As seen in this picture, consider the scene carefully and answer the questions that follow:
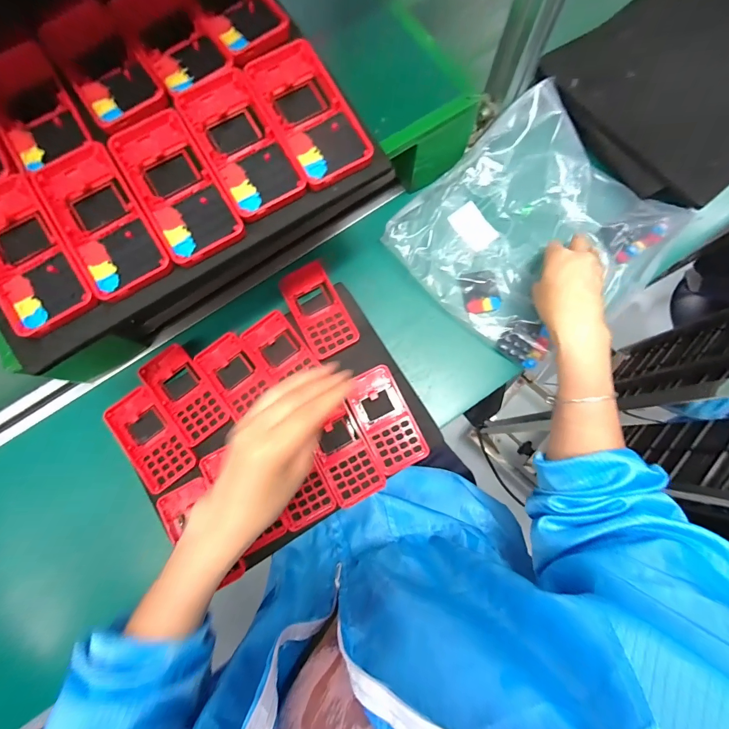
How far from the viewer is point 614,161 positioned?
1.614 feet

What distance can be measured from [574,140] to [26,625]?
3.251 feet

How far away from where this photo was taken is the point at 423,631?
26.4cm

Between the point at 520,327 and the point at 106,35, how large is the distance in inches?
20.24

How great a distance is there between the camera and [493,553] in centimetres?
43.3

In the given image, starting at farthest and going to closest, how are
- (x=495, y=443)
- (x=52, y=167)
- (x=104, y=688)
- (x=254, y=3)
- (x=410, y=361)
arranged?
(x=495, y=443)
(x=410, y=361)
(x=254, y=3)
(x=52, y=167)
(x=104, y=688)

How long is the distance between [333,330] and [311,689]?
346 millimetres

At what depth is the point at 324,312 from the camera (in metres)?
0.467

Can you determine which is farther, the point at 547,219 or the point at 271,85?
the point at 547,219

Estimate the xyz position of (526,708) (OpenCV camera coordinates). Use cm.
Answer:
(9.2, 19.6, 20.3)

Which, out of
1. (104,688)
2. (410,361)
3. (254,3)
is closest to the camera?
(104,688)

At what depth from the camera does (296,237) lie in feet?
1.616

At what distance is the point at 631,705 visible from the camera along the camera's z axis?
187 millimetres

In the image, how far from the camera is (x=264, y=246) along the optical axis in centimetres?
47.7

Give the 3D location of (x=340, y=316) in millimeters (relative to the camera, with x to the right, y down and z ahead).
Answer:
(-31, -62, 459)

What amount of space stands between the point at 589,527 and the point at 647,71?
61.7cm

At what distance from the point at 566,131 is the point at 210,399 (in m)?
0.552

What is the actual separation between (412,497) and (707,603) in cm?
31.4

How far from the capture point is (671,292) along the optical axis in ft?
4.234

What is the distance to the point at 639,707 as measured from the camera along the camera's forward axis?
18.4 cm

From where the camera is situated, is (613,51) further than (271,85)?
Yes

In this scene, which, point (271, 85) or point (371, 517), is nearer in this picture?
point (271, 85)

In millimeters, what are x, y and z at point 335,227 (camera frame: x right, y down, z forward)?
(-41, -195, 506)
